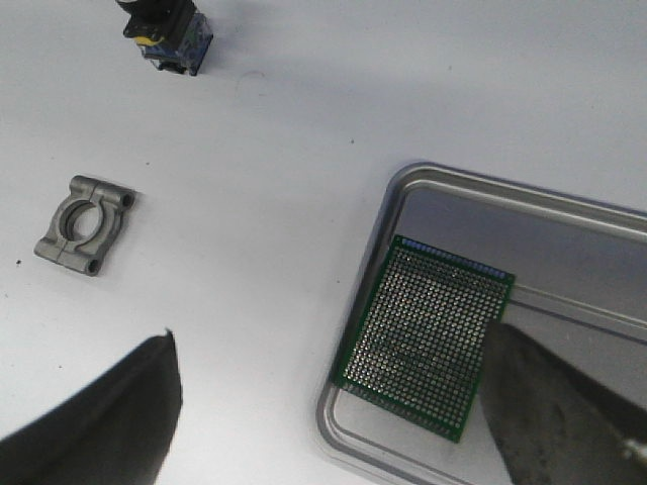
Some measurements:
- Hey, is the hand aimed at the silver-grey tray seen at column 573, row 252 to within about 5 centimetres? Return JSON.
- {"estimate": false}
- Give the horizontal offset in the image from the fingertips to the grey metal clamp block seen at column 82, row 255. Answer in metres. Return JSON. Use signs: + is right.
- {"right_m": -0.136}
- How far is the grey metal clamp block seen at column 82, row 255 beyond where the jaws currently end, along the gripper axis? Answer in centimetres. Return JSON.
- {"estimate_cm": 15.7}
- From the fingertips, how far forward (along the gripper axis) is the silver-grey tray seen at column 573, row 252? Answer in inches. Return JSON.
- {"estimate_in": 4.8}
